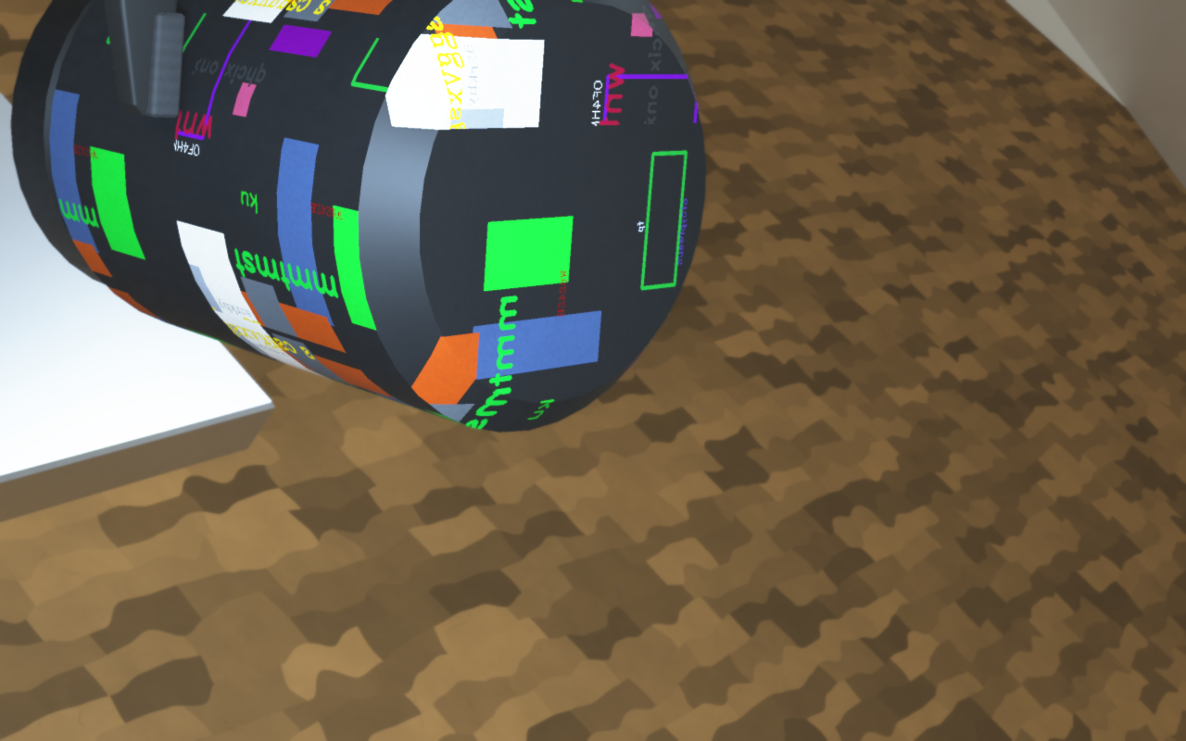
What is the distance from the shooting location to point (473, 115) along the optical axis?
267 mm

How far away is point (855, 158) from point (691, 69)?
36.0 cm

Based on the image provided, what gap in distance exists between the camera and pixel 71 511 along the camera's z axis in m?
1.653

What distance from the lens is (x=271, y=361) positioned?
198.0cm

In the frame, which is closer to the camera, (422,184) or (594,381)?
(422,184)

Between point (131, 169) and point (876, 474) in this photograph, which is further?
point (876, 474)

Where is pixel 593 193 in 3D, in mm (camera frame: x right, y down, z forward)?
(0, -27, 288)

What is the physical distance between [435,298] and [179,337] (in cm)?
55.5

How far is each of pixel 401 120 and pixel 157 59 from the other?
48 millimetres

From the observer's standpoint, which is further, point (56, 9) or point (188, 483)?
point (188, 483)

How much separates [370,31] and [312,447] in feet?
5.459

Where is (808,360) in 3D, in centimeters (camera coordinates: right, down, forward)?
(30.6, -1.4, 270.6)

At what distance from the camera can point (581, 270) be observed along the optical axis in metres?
0.289

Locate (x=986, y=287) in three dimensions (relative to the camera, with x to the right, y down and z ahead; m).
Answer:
(0.687, -0.145, 3.327)

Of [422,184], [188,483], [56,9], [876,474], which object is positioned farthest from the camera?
[876,474]

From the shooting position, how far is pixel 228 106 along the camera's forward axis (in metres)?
0.285

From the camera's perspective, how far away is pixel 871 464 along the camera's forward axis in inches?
101.54

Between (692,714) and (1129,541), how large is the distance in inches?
46.29

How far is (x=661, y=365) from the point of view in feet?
8.038

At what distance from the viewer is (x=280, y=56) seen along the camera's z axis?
11.05 inches

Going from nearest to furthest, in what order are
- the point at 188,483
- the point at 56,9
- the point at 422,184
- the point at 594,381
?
the point at 422,184 → the point at 594,381 → the point at 56,9 → the point at 188,483

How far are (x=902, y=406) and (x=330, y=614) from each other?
125.0cm

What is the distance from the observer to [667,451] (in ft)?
7.545
